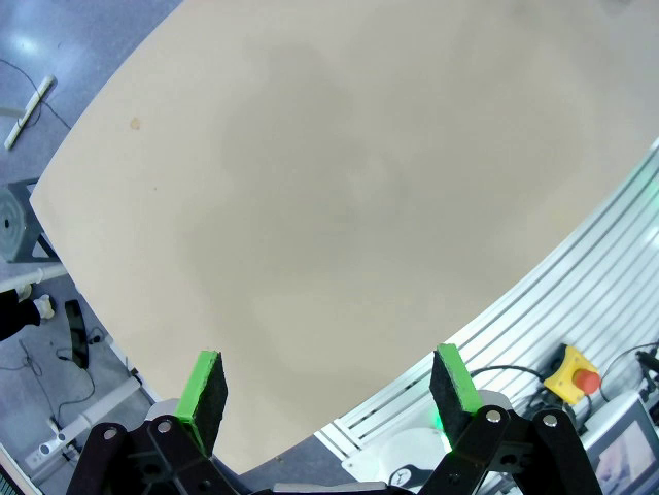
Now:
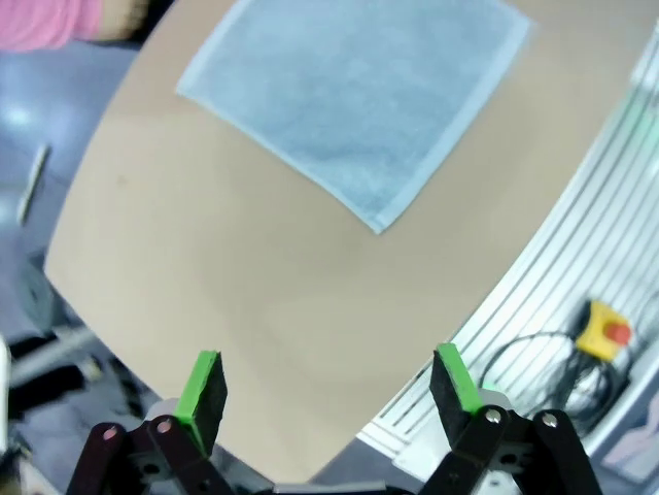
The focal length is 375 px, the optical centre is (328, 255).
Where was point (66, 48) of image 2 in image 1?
out of view
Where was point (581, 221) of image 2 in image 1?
[572, 268]
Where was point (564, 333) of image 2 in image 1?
[534, 371]
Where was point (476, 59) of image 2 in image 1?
[517, 92]
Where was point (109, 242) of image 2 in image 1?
[106, 185]
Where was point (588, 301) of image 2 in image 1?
[563, 345]
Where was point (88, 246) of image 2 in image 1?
[82, 184]
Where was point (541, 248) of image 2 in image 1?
[529, 285]
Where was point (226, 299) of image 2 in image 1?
[216, 268]
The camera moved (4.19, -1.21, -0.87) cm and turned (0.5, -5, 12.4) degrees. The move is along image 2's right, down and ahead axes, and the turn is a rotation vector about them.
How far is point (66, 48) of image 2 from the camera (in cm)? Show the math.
In image 1: out of view, so can't triangulate
Depth by eye ≈ 144.6 cm
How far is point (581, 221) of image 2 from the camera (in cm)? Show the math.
In image 1: (572, 268)
Lens distortion: too large to triangulate
Depth by eye ≈ 51.6 cm
